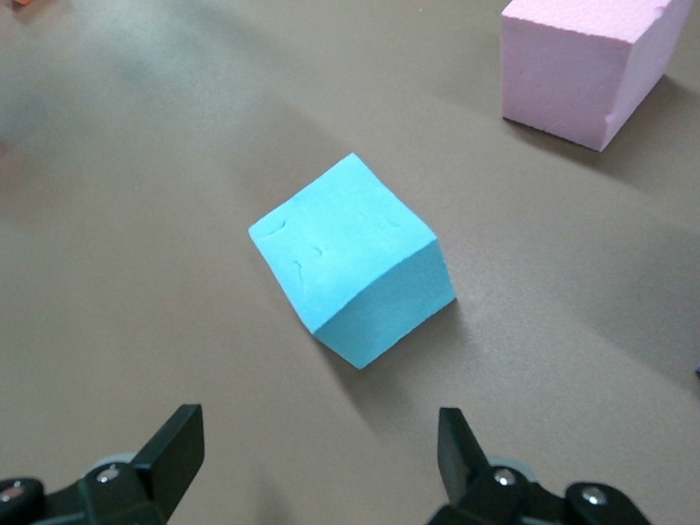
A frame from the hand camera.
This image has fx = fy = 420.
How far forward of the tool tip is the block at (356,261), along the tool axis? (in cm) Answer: The forward offset of the block at (356,261) from the gripper's fingertips along the approach axis is 0.7 centimeters.
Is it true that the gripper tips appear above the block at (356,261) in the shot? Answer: No.
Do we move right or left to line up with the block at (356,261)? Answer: To bring the tool in line with the block at (356,261), nudge it right.
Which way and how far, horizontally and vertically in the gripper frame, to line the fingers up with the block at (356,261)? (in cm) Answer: To line the gripper up with the block at (356,261) in its own frame, it should move 1.2 centimeters right and 6.0 centimeters up.
